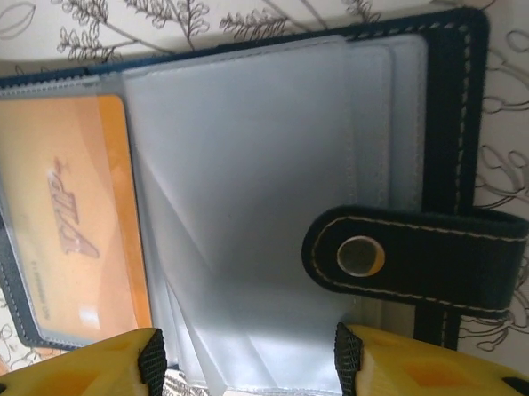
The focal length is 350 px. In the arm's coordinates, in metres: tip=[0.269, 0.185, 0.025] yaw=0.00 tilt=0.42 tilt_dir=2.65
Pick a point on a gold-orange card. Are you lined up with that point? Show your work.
Gold-orange card: at (61, 150)
Going straight down, the gripper lands at: (262, 324)
Error right in the image ≈ -0.067 m
Error up in the image ≈ 0.050 m
Image right, in the arm's axes = (cos(yaw), sin(yaw)) = (cos(0.00), sin(0.00)) = (1.000, 0.000)
Image up, in the arm's axes = (-sin(yaw), cos(yaw)) = (0.000, 1.000)
Move = error right * image right + error up * image up = -0.067 * (1.000, 0.000) + 0.050 * (0.000, 1.000) = (-0.067, 0.050) m
Goal = tip + move = (0.269, 0.185) + (-0.067, 0.050) = (0.202, 0.235) m
Distance to move = sqrt((-0.067)^2 + 0.050^2) = 0.084 m
Lined up (within 0.02 m)? 0.084 >= 0.02, so no
